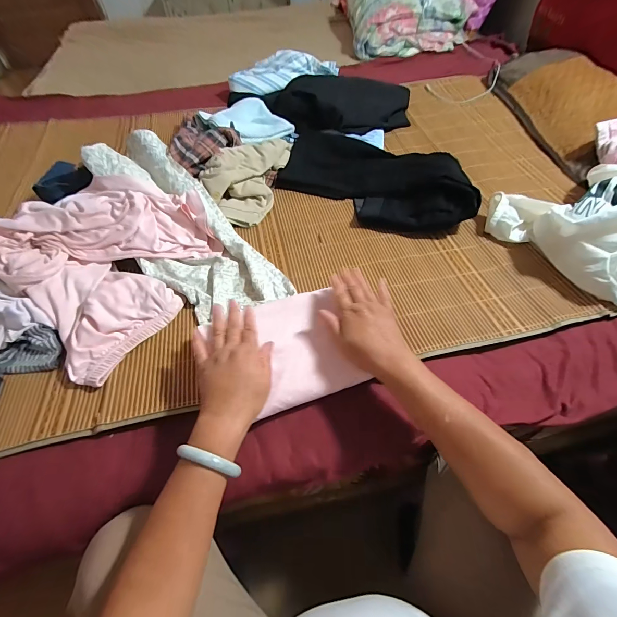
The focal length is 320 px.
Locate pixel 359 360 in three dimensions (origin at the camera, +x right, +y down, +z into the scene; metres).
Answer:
(0.067, 0.069, 0.417)

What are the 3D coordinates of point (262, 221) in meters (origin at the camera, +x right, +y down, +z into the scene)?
(-0.100, -0.191, 0.698)

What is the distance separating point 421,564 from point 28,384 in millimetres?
611

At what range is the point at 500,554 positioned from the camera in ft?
1.054

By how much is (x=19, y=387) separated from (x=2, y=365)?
0.056 metres

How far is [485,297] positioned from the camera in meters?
0.570

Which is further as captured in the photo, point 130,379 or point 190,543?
point 130,379

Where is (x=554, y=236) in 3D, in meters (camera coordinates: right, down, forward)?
(0.448, -0.131, 0.578)

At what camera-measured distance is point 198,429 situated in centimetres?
36.0

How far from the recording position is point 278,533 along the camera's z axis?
705mm

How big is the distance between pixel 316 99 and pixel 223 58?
2.317ft

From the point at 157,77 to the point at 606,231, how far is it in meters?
1.456

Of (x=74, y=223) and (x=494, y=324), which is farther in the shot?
(x=74, y=223)

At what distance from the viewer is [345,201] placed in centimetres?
75.2

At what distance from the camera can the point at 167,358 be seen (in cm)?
50.2

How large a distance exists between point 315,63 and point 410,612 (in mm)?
1297

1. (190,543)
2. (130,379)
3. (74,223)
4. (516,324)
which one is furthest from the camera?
(74,223)

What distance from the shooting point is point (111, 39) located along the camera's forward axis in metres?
1.318

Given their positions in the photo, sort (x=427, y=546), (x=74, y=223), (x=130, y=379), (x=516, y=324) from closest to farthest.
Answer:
(x=427, y=546) < (x=130, y=379) < (x=516, y=324) < (x=74, y=223)

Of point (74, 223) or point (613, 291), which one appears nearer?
point (613, 291)

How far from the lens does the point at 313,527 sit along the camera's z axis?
0.709m

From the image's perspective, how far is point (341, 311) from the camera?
0.456 meters

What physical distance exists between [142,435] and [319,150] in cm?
75.4
